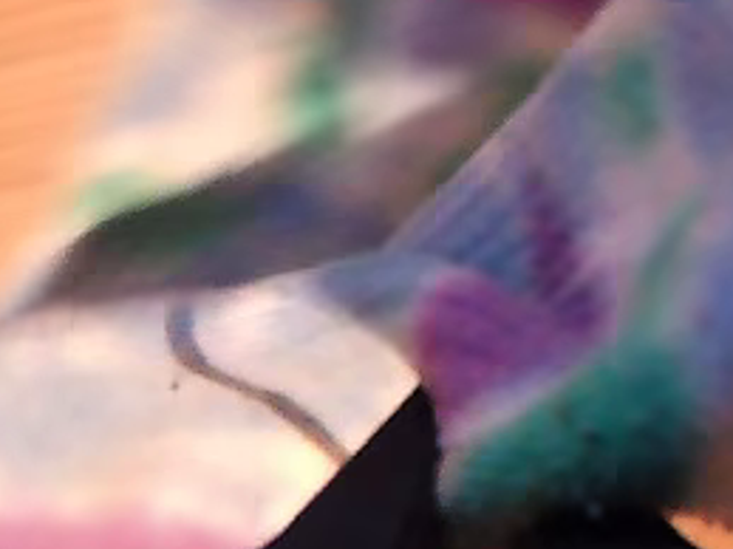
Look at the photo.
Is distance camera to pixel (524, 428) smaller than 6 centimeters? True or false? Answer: False
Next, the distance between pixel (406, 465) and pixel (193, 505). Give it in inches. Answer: About 4.1 inches
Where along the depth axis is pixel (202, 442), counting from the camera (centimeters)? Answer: About 20.2 centimeters
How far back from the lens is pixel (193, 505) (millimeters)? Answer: About 207 millimeters
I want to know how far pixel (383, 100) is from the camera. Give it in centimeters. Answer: About 17.6 centimeters
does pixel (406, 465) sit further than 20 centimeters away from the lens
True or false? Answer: False
